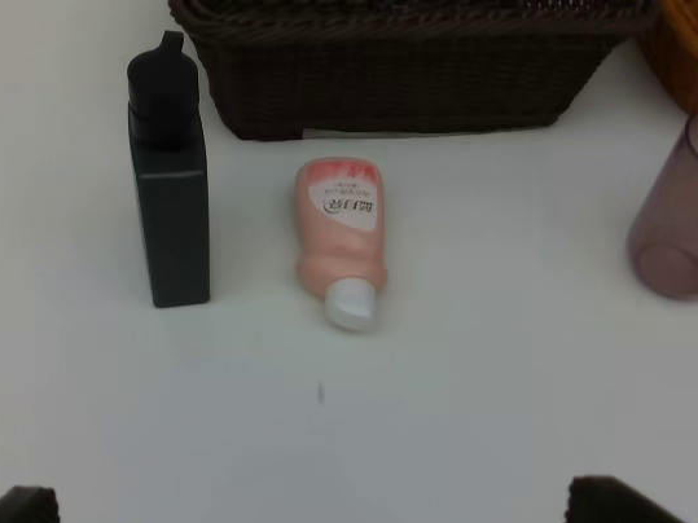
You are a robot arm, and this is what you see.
Input: If the gripper's shell got scuffed by the bottle near (163, 96), which side, right or left in the camera's view, would the scuff least likely be on?
Output: right
Input: Which side should I shove the bottle near (163, 96) from, left or right, so it slides out of the frame across the more distant side edge?
Output: left
